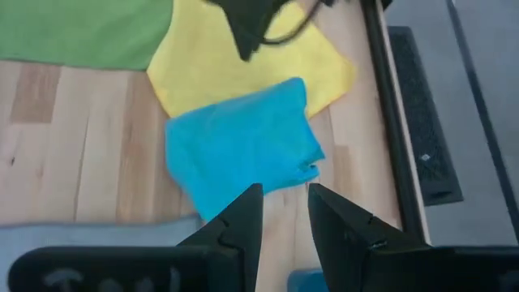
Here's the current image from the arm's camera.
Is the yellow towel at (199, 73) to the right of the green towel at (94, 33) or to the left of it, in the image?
right
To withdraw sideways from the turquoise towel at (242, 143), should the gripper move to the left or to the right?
right
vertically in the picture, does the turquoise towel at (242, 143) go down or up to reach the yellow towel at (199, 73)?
up
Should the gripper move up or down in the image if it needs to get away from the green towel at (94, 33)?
down
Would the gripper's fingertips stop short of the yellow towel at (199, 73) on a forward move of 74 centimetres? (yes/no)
No
